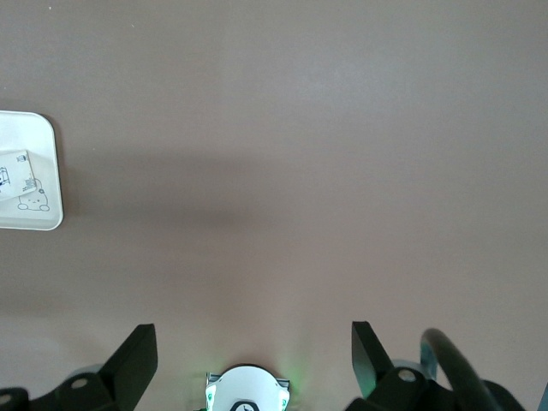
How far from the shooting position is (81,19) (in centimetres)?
54.3

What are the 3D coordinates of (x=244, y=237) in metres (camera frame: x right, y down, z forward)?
(-0.062, 0.060, 0.647)

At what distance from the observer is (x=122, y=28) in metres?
0.546

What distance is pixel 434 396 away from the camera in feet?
0.327

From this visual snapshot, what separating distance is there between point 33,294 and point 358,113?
2.435 ft

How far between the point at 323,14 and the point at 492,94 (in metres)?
0.325

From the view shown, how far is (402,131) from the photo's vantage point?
1.937 ft

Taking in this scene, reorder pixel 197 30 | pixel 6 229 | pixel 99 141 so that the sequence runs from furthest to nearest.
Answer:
pixel 6 229
pixel 99 141
pixel 197 30

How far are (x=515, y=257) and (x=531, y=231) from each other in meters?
0.059

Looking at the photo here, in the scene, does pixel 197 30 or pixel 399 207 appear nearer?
pixel 197 30

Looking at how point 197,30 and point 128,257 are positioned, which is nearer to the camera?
point 197,30

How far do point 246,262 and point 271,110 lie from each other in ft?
0.972

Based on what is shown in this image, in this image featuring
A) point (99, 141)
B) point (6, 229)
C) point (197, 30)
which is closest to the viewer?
point (197, 30)

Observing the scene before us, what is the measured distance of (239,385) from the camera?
0.694 meters

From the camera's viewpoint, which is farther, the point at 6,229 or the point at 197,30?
the point at 6,229

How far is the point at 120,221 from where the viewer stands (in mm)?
638

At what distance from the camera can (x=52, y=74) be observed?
0.566 meters

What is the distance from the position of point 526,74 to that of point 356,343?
64.6 centimetres

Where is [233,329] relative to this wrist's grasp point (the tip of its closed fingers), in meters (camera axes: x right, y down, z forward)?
(-0.080, 0.201, 0.541)

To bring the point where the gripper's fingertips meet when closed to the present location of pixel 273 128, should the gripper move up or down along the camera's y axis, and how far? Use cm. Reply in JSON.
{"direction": "up", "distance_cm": 19.9}

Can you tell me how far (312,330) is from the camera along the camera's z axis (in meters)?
0.705

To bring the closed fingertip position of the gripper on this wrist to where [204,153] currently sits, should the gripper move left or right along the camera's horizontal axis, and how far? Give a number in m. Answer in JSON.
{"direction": "left", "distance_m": 0.120}

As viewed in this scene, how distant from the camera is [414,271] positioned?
0.666 metres

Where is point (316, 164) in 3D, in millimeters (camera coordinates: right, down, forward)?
(74, -77, 608)

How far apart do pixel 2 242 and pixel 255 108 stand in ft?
1.861

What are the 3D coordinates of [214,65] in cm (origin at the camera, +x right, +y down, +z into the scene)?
(-10.5, -24.1, 56.2)

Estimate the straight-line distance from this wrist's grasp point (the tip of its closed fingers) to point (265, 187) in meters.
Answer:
0.466
